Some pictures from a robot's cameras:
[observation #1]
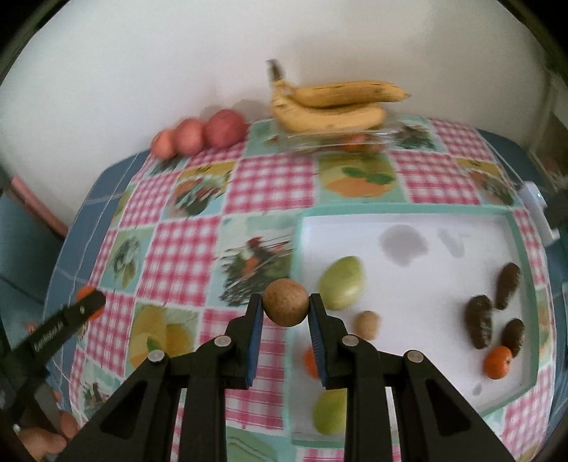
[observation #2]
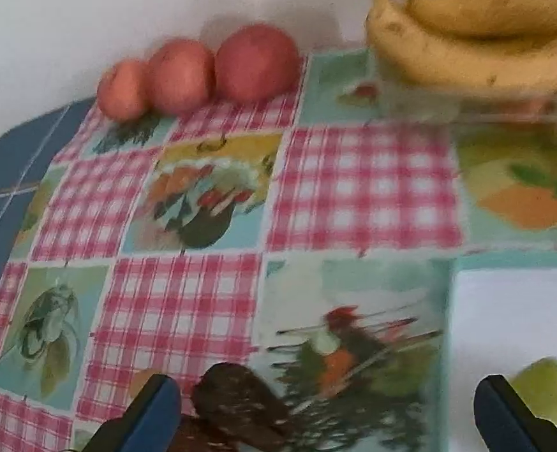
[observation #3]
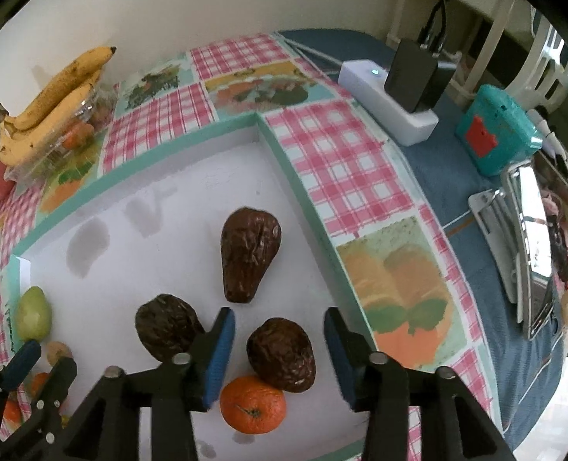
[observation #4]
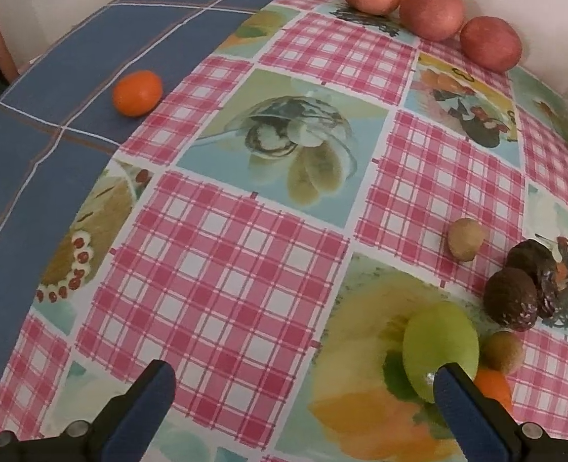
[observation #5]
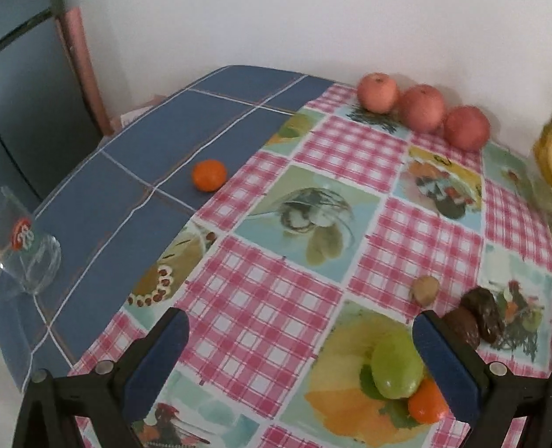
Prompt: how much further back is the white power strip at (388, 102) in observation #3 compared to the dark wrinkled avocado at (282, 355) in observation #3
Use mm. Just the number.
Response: 85

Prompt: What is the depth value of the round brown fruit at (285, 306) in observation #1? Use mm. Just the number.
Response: 111

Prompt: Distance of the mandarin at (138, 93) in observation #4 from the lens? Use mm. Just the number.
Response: 197

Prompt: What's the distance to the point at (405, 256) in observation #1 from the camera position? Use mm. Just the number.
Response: 207

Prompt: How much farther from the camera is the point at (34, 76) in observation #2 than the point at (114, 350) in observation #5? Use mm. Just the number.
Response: 283

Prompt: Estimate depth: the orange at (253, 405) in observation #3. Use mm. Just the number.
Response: 95

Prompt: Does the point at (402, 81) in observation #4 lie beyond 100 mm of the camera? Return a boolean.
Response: True

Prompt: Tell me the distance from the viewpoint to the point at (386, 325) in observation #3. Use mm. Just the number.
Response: 139

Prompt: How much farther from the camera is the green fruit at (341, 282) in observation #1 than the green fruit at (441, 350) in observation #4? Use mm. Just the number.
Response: 58

